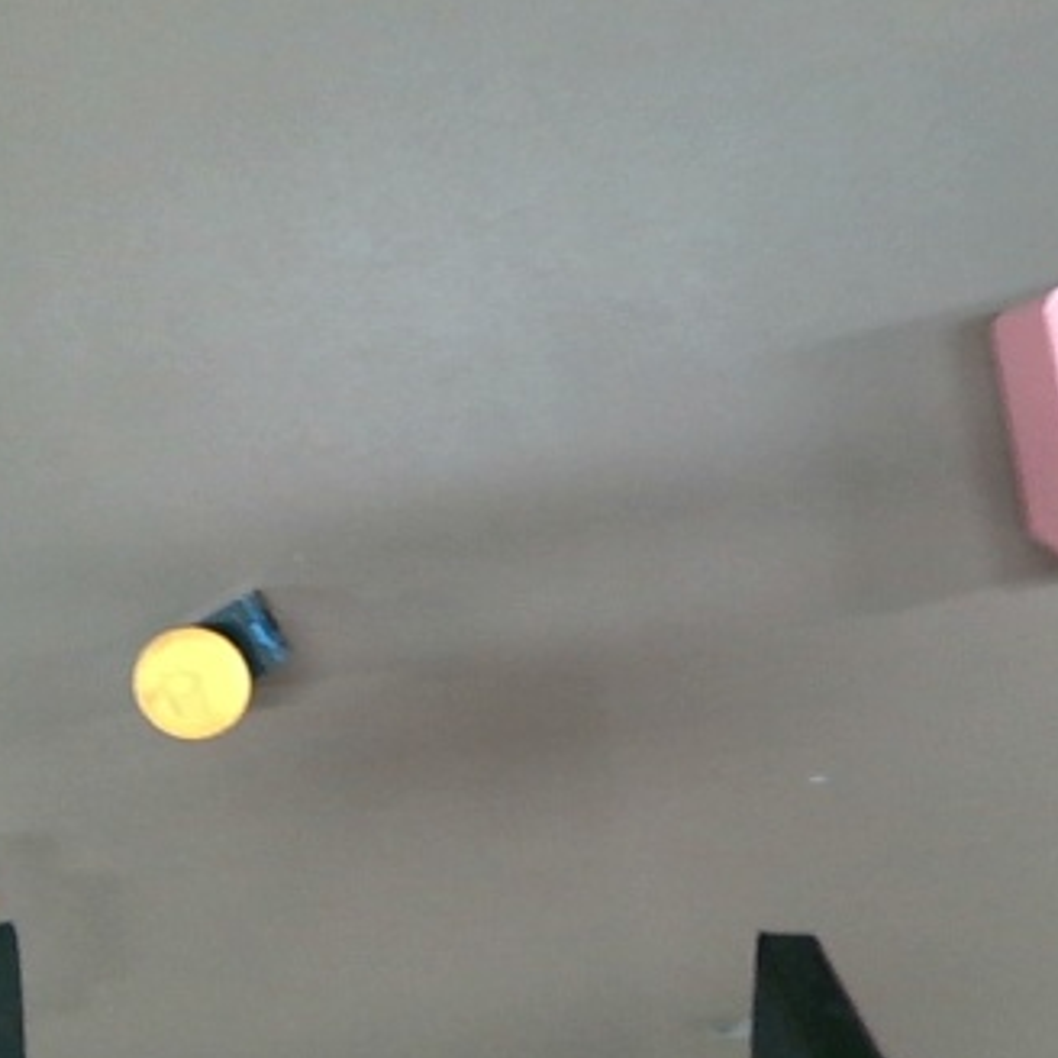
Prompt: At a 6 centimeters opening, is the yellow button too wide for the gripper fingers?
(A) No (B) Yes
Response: A

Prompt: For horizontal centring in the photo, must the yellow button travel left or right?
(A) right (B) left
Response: A

